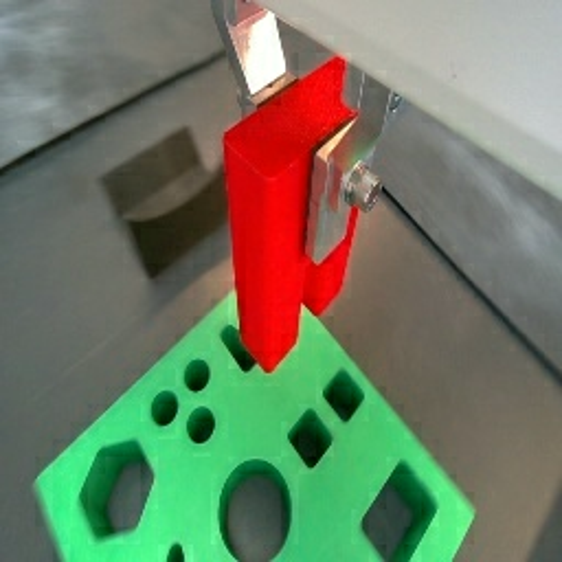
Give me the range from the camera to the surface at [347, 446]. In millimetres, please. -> Looks like 264 mm.
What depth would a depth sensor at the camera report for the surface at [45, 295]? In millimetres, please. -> It's about 369 mm away.
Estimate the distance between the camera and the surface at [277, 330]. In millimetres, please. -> I'd estimate 163 mm.
